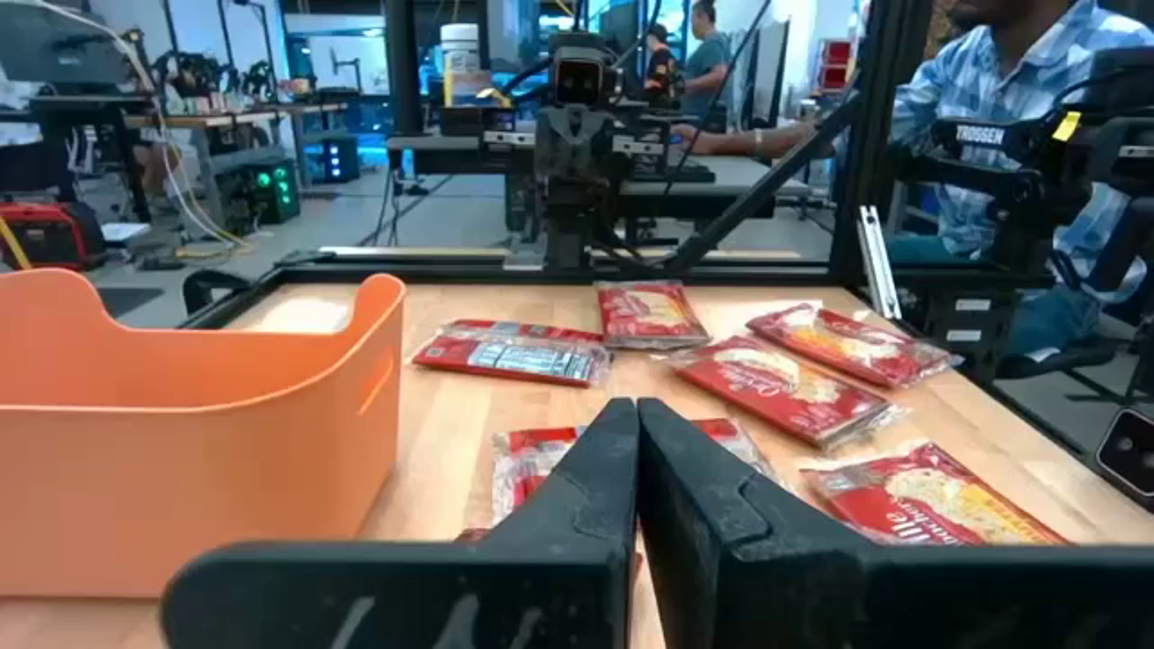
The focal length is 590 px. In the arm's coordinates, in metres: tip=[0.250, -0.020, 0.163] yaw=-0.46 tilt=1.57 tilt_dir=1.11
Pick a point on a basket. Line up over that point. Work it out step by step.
Basket: pixel (199, 440)
Going straight down, the gripper lands: below the picture
Error right in the picture: about -0.157 m
Error up in the picture: about 0.099 m
Picture right, in the arm's axes = (cos(yaw), sin(yaw)) = (cos(-0.46), sin(-0.46)) = (0.896, -0.444)
Picture up, in the arm's axes = (-sin(yaw), cos(yaw)) = (0.444, 0.896)
Move = error right * picture right + error up * picture up = -0.157 * (0.896, -0.444) + 0.099 * (0.444, 0.896) = (-0.097, 0.158) m
Goal = tip + move = (0.250, -0.020) + (-0.097, 0.158) = (0.153, 0.138) m
Length of the move = sqrt((-0.097)^2 + 0.158^2) = 0.185 m
Lined up before the move (within 0.02 m)? 0.185 >= 0.02, so no
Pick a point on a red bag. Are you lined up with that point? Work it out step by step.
Red bag: pixel (815, 406)
Going straight down, the gripper lands: below the picture
Error right in the picture: about 0.170 m
Error up in the picture: about 0.301 m
Picture right, in the arm's axes = (cos(yaw), sin(yaw)) = (cos(-0.46), sin(-0.46)) = (0.896, -0.444)
Picture up, in the arm's axes = (-sin(yaw), cos(yaw)) = (0.444, 0.896)
Move = error right * picture right + error up * picture up = 0.170 * (0.896, -0.444) + 0.301 * (0.444, 0.896) = (0.286, 0.194) m
Goal = tip + move = (0.250, -0.020) + (0.286, 0.194) = (0.536, 0.174) m
Length of the move = sqrt(0.286^2 + 0.194^2) = 0.346 m
Lined up (within 0.02 m)? 0.346 >= 0.02, so no
